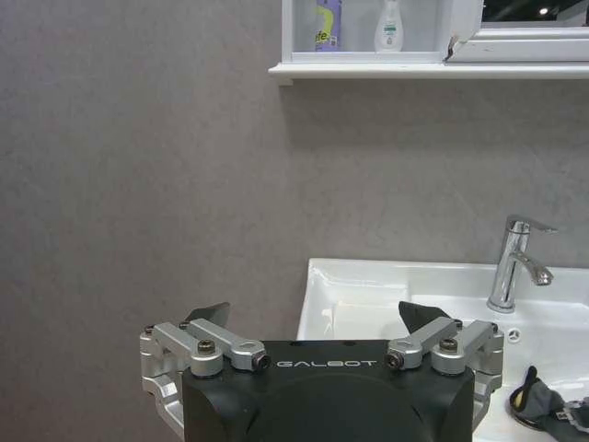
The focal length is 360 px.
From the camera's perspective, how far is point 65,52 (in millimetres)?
760

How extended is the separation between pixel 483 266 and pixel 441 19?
0.493 meters

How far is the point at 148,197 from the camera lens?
2.697ft

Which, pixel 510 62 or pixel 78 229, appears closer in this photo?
pixel 510 62

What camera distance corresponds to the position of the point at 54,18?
746 millimetres

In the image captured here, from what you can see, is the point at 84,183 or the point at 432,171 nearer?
the point at 432,171

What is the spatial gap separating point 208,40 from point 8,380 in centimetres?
104.2

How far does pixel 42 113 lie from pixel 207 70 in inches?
15.35

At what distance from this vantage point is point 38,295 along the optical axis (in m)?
0.911

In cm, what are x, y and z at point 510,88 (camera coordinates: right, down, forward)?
(41.4, -26.5, 69.6)

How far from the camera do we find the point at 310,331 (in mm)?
597

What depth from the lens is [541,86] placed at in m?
0.690

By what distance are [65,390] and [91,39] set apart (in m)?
0.895

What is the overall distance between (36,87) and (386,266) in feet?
2.808

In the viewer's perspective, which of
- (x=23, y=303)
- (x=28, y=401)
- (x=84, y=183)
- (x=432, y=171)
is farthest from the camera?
(x=28, y=401)

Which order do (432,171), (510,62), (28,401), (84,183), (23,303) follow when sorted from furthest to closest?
1. (28,401)
2. (23,303)
3. (84,183)
4. (432,171)
5. (510,62)

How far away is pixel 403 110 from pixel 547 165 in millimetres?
311

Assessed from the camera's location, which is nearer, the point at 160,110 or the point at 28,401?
the point at 160,110

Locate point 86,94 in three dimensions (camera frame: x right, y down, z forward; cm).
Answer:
(-45.5, -28.4, 77.7)

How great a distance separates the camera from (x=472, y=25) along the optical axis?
0.577m

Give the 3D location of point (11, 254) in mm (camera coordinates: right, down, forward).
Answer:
(-706, 72, 889)

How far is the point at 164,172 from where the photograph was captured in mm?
805

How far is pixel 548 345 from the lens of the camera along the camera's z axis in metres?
0.675
